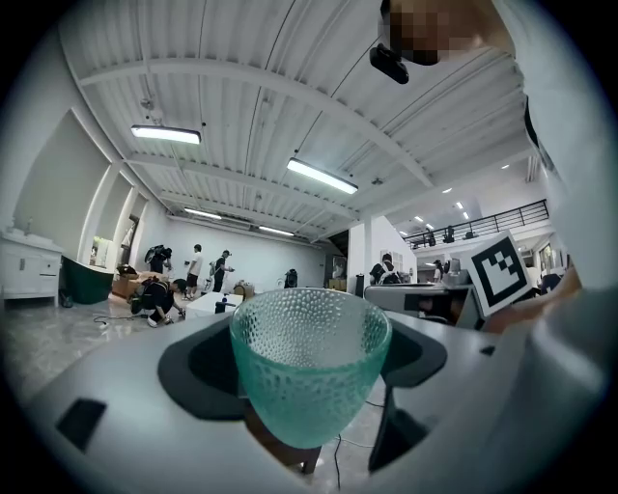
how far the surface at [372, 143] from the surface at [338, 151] 1.6 ft
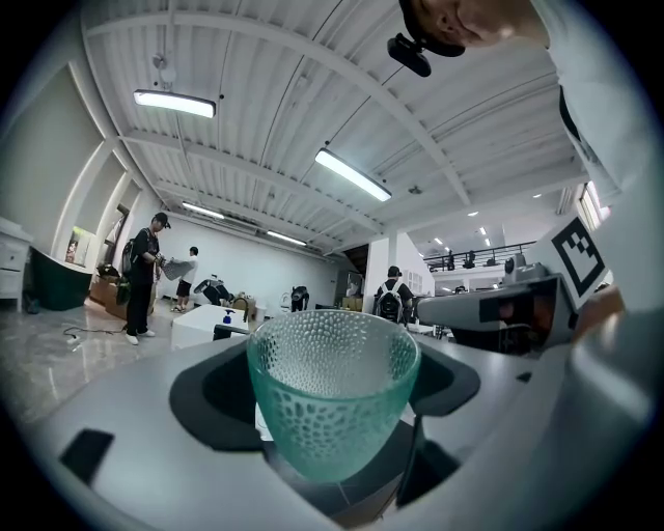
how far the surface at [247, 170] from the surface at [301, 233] 7.9 ft
